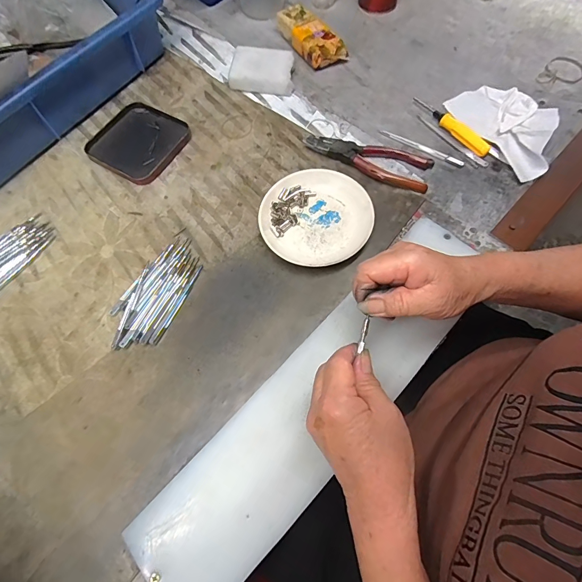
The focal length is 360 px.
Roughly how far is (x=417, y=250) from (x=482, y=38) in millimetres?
435

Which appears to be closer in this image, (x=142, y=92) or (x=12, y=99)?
(x=12, y=99)

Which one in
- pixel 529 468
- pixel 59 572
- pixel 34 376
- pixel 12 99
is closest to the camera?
pixel 529 468

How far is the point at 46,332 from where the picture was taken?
1.183 feet

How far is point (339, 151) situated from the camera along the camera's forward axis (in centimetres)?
42.1

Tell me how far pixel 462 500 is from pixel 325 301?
0.195 m

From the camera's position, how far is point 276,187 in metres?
0.403

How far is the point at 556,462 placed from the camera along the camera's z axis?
20.2 cm

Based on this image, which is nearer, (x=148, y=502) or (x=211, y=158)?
(x=148, y=502)

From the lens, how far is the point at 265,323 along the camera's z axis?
35.7cm

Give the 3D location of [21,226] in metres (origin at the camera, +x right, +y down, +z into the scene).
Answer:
(-0.298, -0.071, 0.397)

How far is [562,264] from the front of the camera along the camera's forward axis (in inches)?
11.52

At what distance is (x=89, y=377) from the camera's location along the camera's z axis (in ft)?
1.123

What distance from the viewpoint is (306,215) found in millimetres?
399

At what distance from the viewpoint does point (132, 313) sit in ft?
1.172

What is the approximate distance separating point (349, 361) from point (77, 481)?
25.3 centimetres

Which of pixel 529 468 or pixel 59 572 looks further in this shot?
pixel 59 572

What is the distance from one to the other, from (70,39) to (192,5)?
0.200 m

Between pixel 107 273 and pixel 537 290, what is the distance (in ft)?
1.337

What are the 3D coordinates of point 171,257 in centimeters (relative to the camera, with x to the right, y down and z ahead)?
(-12.8, -3.6, 38.5)

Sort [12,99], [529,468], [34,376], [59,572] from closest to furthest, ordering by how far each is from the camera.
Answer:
1. [529,468]
2. [59,572]
3. [34,376]
4. [12,99]

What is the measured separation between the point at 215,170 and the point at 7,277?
252 millimetres

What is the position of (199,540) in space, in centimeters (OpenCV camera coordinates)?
(-7.1, 19.4, 28.0)
